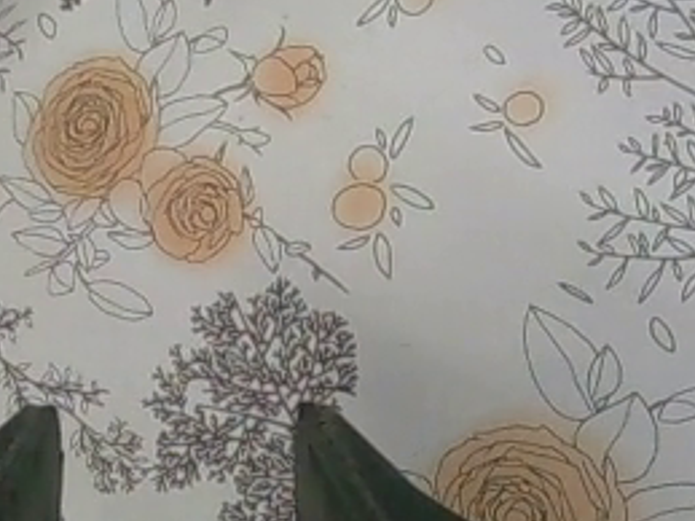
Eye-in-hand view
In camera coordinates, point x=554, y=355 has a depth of 228 mm.
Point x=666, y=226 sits 227 mm from the camera.
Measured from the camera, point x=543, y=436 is 225 mm away.
